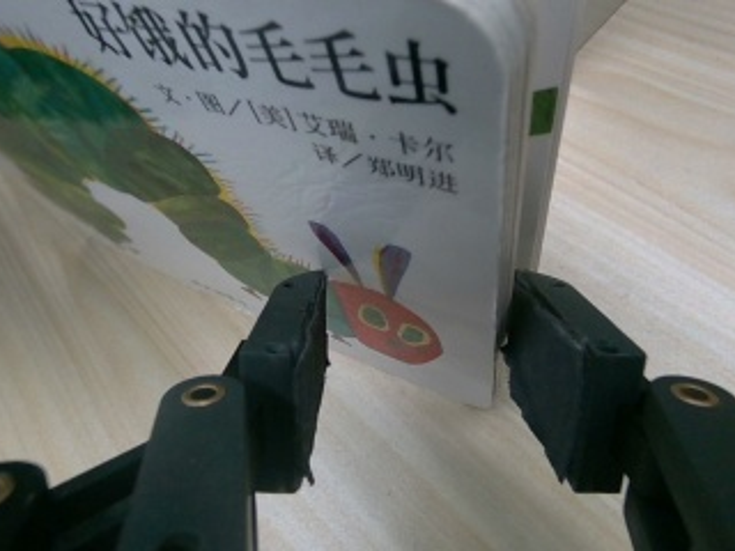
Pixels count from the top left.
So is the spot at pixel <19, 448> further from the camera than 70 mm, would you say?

yes

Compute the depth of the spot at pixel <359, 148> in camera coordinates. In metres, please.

It's roughly 0.066 m from the lens.

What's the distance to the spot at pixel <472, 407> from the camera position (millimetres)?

Its depth is about 146 mm.

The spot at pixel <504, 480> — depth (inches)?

Around 5.4 in.

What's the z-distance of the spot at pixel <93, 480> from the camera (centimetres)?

The spot at pixel <93, 480> sits about 6.2 cm away.

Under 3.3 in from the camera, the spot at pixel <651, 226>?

no

